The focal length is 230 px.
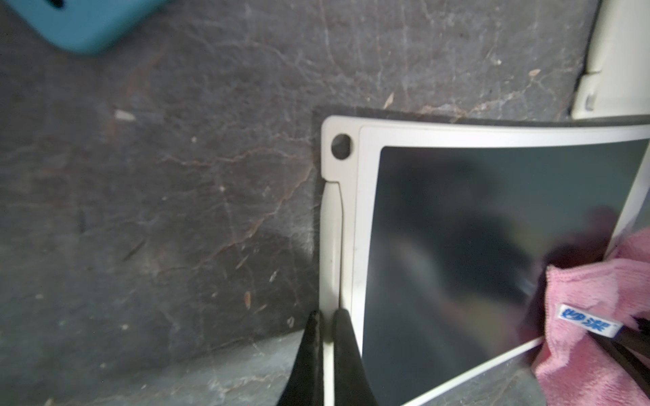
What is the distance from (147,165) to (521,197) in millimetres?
157

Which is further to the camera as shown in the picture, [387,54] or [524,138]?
[524,138]

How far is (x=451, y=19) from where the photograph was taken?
7.9 centimetres

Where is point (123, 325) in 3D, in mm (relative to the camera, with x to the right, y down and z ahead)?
(-64, 38, 72)

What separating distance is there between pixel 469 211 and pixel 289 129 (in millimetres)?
88

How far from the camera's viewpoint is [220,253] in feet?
0.249

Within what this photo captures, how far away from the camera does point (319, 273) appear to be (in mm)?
91

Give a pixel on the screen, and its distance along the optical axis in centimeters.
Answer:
(475, 245), 11.3 centimeters

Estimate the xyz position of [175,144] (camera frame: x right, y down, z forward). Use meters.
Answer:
(-0.042, -0.014, 0.063)

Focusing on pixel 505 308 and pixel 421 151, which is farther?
pixel 505 308

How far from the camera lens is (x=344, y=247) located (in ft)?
0.293

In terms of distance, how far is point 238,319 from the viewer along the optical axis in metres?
0.085

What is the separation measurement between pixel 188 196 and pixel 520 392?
29.1 centimetres

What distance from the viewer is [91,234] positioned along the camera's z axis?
0.063 m

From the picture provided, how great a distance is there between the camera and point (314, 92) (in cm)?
7.1

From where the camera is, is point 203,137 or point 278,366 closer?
point 203,137

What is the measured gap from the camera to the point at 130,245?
6.6 cm

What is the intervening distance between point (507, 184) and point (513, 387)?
0.186m
